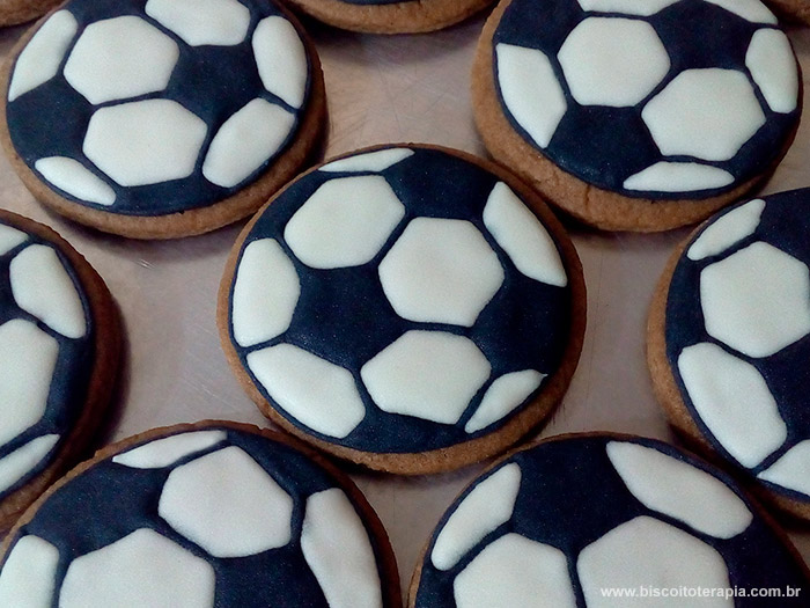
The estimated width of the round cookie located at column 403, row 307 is 7.0 cm.
